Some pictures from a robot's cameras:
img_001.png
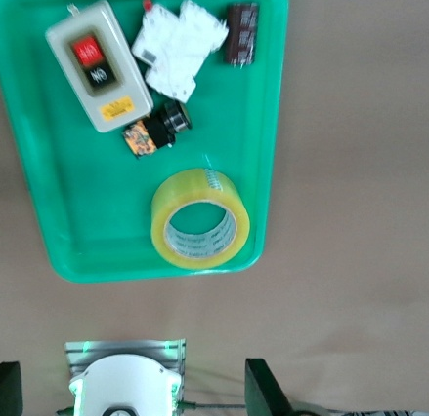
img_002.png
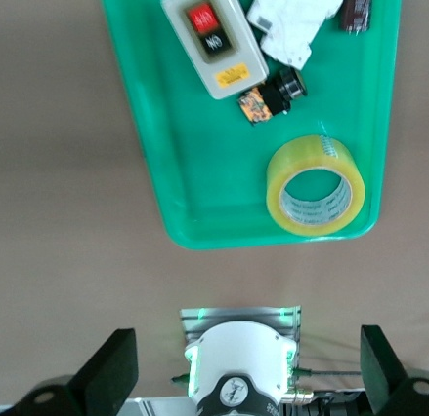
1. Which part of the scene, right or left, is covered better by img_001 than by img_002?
right
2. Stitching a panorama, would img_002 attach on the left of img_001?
yes
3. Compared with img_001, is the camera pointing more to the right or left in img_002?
left
